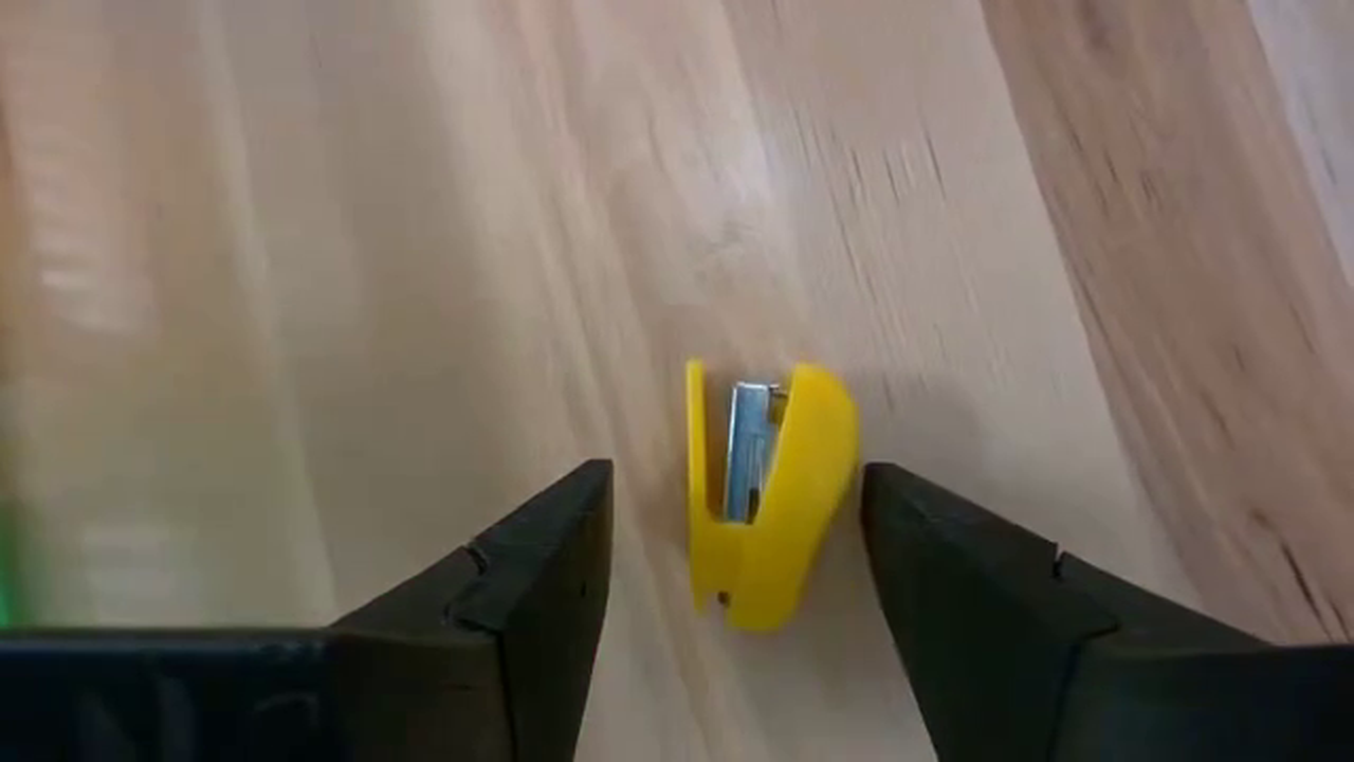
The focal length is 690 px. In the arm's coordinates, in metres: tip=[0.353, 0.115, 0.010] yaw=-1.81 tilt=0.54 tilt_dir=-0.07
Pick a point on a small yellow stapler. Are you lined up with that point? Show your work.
Small yellow stapler: at (773, 498)
Going straight down, the gripper lands at: (745, 506)
Error right in the image ≈ 0.004 m
Error up in the image ≈ 0.001 m
Image right, in the arm's axes = (cos(yaw), sin(yaw)) = (cos(-1.81), sin(-1.81)) = (-0.237, -0.972)
Image up, in the arm's axes = (-sin(yaw), cos(yaw)) = (0.972, -0.237)
Move = error right * image right + error up * image up = 0.004 * (-0.237, -0.972) + 0.001 * (0.972, -0.237) = (0.000, -0.004) m
Target = tip + move = (0.353, 0.115) + (0.000, -0.004) = (0.353, 0.111) m
Distance to move = sqrt(0.000^2 + (-0.004)^2) = 0.004 m
Lined up (within 0.02 m)? 0.004 < 0.02, so yes
